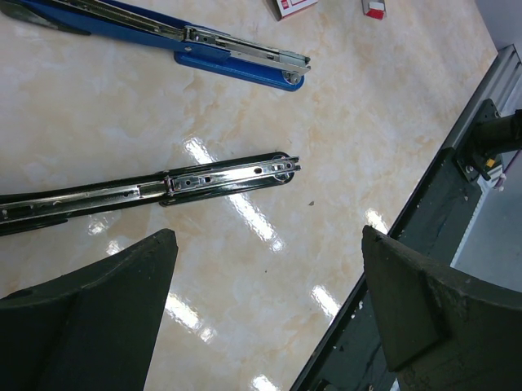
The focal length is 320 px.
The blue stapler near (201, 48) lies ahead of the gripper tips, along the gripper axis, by 21.4 cm.
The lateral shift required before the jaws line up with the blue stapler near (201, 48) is 6.2 cm left.
